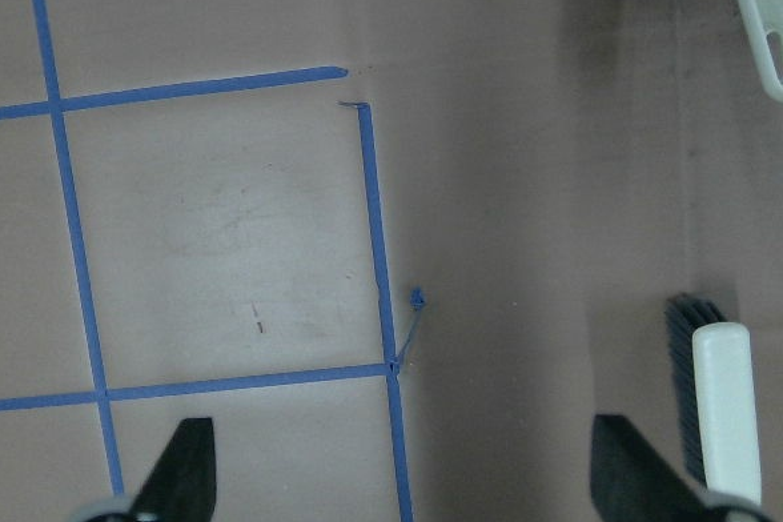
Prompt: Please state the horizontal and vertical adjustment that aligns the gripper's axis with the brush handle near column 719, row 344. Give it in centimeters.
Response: You'd move 23.6 cm right and 6.8 cm down.

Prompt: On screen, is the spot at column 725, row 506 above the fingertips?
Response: No.

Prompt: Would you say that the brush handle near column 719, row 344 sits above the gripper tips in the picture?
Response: Yes.

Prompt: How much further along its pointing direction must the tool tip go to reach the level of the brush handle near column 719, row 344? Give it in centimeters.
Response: 26.5 cm or so.

